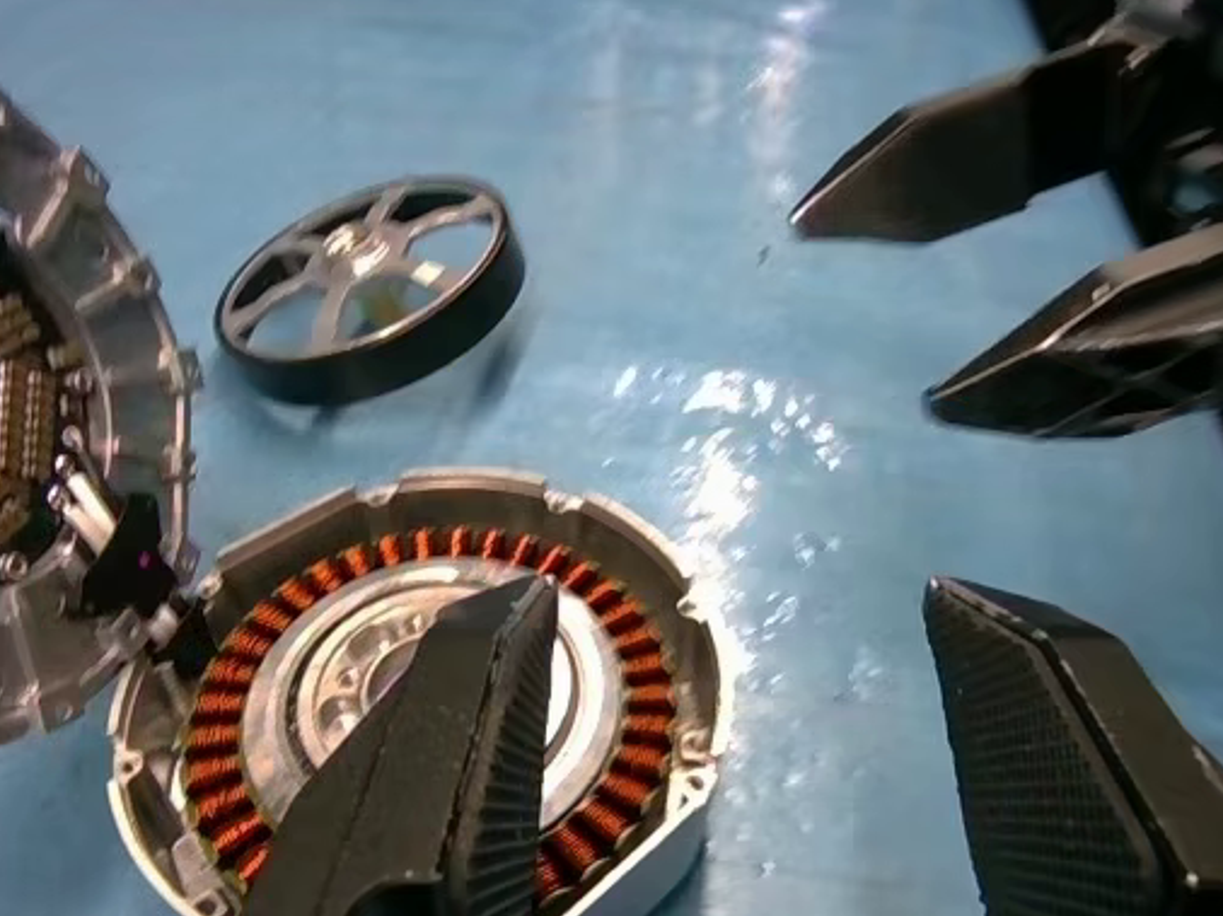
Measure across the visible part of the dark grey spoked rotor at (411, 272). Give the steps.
Real size ~ 7.7 cm
Edge pixels: (234, 361), (509, 223)
Size in pixels = sqrt((509 - 234)**2 + (361 - 223)**2) = 308 px
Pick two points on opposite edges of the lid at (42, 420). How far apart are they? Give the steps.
Real size ~ 8.7 cm
Edge pixels: (42, 131), (42, 728)
Size in pixels = 728 - 131 = 597 px
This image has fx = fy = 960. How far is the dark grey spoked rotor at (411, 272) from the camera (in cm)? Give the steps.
Distance = focal length * real size / size in pixels = 960 * 7.7 / 308 = 24.0 cm
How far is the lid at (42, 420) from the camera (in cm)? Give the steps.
Distance = focal length * real size / size in pixels = 960 * 8.7 / 597 = 14.0 cm
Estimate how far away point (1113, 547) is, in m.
0.226
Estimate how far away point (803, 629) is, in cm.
20.3
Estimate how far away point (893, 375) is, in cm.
27.2
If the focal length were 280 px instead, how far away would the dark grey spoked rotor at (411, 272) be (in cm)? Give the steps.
Distance = focal length * real size / size in pixels = 280 * 7.7 / 308 = 7.0 cm
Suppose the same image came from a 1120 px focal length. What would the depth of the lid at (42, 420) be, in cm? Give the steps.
Distance = focal length * real size / size in pixels = 1120 * 8.7 / 597 = 16.3 cm
